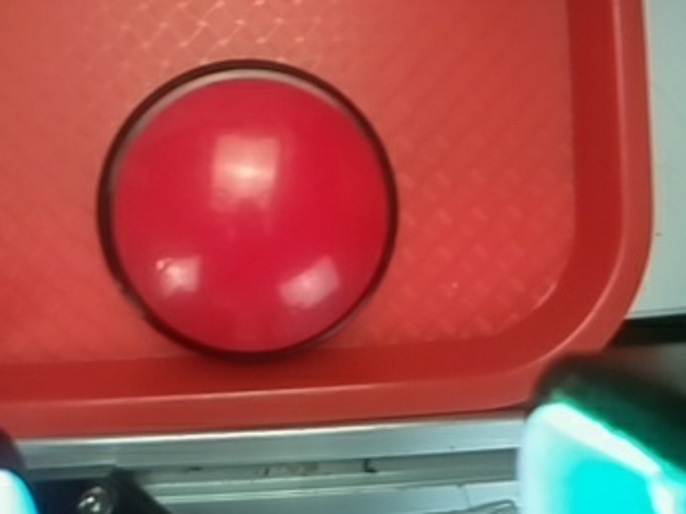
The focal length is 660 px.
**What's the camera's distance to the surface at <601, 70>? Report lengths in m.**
0.203 metres

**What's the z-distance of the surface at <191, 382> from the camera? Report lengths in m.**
0.193 metres

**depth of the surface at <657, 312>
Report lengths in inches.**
8.9 inches

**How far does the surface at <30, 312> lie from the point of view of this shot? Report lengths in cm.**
19.3 centimetres

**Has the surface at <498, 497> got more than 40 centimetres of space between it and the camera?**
no

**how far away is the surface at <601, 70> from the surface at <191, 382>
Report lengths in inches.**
6.2 inches

